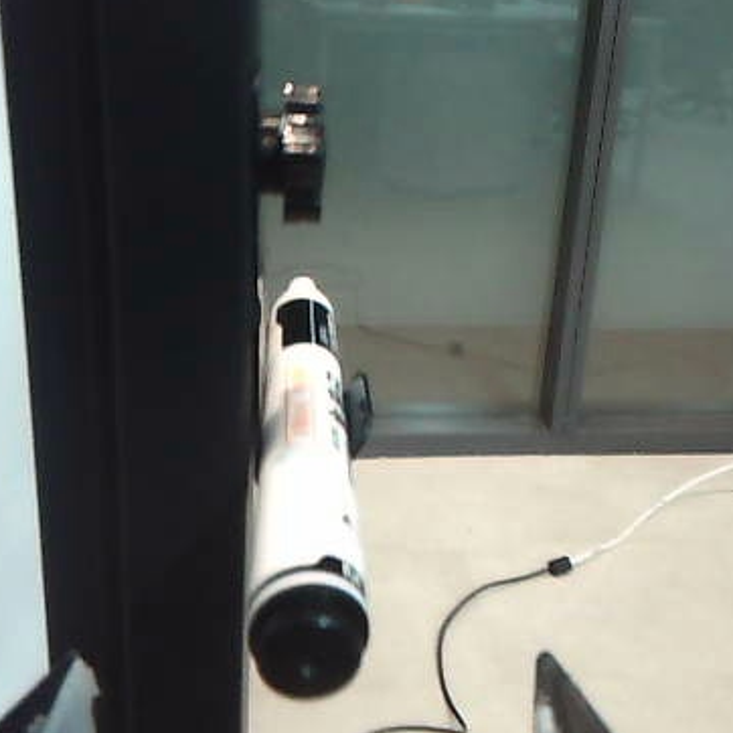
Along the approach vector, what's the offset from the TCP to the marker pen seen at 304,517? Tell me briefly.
Around 3.1 cm to go.
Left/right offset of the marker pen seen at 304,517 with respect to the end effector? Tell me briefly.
About 0.5 cm to the left, I think.
